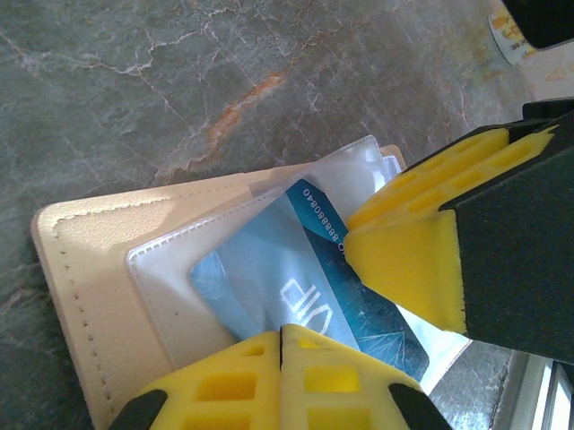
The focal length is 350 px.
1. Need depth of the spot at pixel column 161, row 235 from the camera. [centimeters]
Close to 8.9 cm.
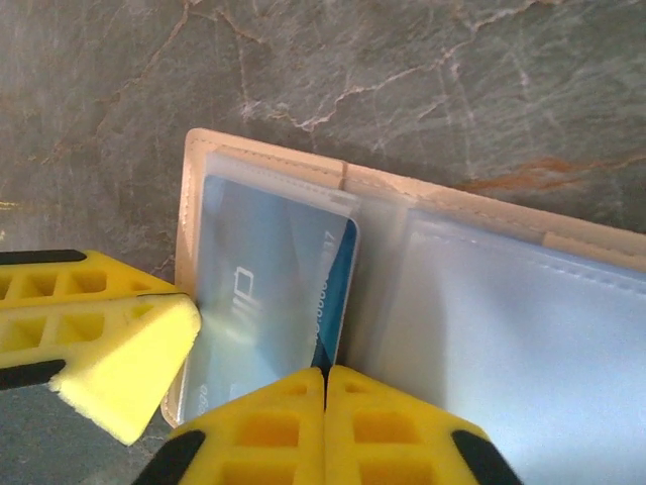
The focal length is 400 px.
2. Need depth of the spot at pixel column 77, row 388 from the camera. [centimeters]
Close to 9.0 cm.
